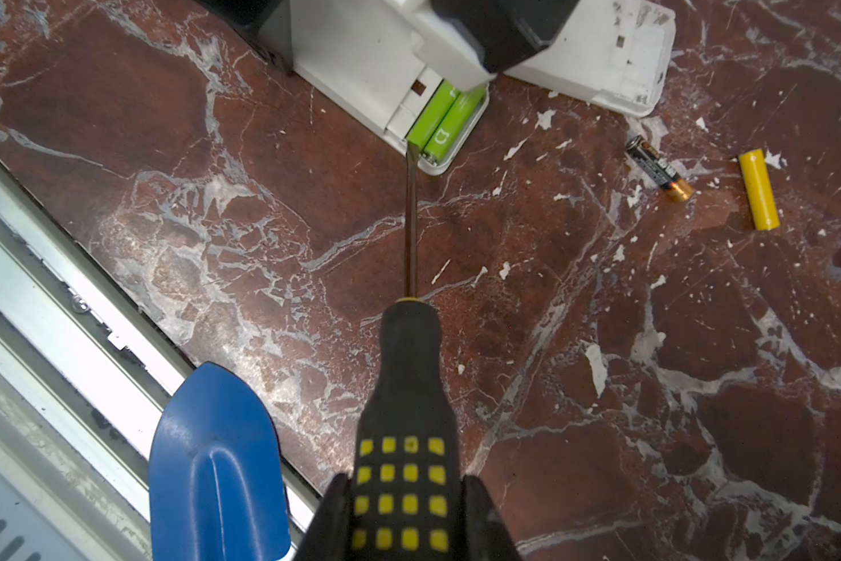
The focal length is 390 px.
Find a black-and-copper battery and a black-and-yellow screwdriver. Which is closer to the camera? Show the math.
Black-and-copper battery: pixel (641, 151), depth ≈ 21.2 cm
Black-and-yellow screwdriver: pixel (405, 544), depth ≈ 6.5 cm
Depths: 6.5 < 21.2
Closer: black-and-yellow screwdriver
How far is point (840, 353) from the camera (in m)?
0.233
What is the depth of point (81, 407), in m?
0.191
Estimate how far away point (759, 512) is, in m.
0.227
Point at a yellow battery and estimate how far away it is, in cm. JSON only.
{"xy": [755, 171], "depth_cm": 21.9}
